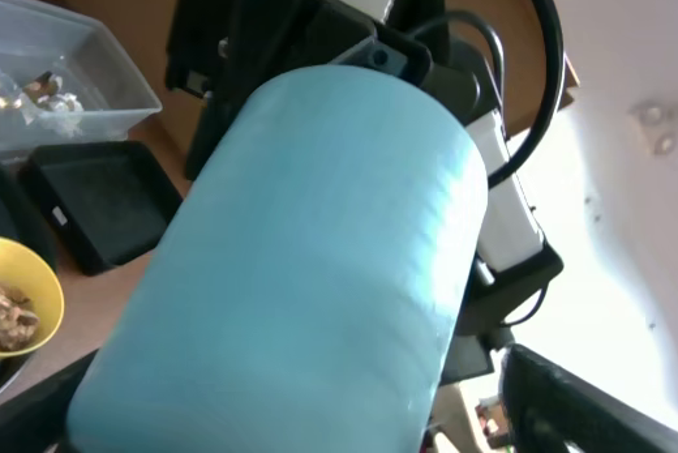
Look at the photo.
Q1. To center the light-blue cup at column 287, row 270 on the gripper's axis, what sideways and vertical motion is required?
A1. left by 0 centimetres and up by 3 centimetres

